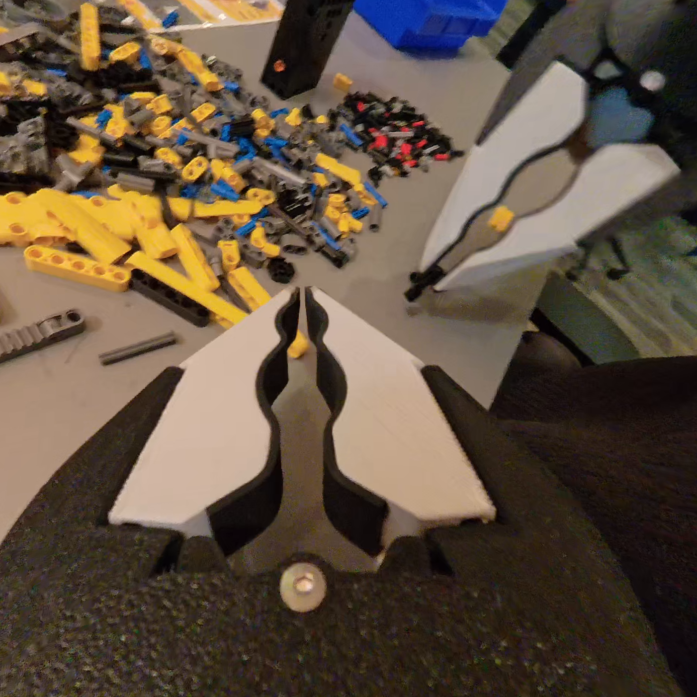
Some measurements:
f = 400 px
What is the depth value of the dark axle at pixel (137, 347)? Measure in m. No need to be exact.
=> About 0.15 m
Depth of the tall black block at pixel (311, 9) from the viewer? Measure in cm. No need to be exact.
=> About 26 cm
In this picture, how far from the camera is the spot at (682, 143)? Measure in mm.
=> About 162 mm
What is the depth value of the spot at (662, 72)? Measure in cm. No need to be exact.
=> About 15 cm
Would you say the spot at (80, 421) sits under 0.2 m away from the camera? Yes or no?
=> Yes
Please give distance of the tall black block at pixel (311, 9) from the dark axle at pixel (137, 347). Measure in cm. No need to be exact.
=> About 26 cm
